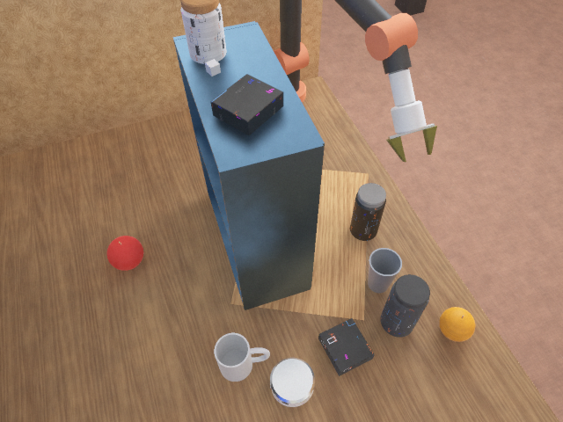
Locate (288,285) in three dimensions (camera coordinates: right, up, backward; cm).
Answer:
(1.4, -15.5, -95.4)

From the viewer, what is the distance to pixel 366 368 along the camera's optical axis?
2.964 ft

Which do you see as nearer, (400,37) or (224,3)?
(400,37)

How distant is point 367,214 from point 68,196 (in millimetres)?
756

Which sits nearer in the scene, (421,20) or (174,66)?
(174,66)

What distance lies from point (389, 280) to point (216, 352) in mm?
374

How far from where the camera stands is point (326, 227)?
1105mm

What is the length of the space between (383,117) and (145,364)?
177.6 centimetres

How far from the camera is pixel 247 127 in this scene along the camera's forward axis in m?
0.647

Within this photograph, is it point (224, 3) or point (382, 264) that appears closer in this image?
point (382, 264)

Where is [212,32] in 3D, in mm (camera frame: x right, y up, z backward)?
(-108, 280, -713)

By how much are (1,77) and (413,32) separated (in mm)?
991

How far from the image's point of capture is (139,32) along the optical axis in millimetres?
1178

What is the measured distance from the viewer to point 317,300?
3.254 ft

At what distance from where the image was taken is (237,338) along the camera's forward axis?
2.870 ft

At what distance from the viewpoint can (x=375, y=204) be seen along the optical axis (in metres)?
0.966

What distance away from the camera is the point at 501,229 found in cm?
189.4
